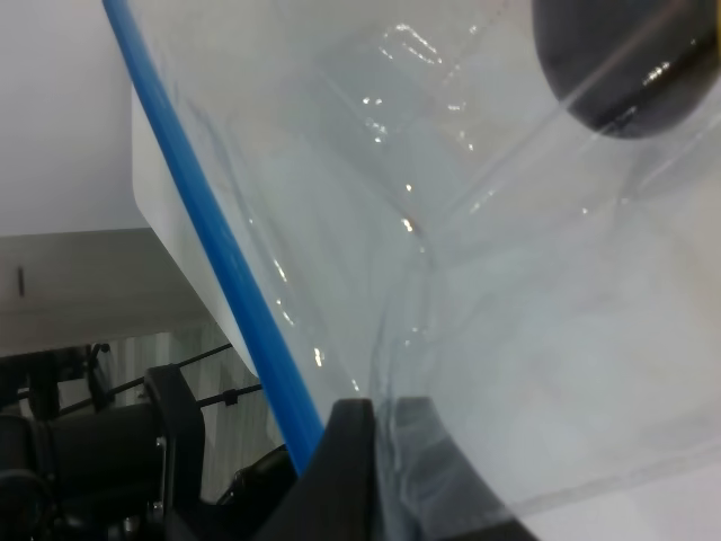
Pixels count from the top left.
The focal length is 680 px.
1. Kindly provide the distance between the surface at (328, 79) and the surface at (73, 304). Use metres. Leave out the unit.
1.608
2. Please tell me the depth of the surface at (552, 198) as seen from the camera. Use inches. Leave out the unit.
11.2
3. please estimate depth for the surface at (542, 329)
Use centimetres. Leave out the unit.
28.7
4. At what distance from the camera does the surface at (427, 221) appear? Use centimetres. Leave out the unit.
34.6
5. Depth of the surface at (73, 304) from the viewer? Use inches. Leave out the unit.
71.9
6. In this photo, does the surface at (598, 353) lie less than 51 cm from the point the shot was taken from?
Yes
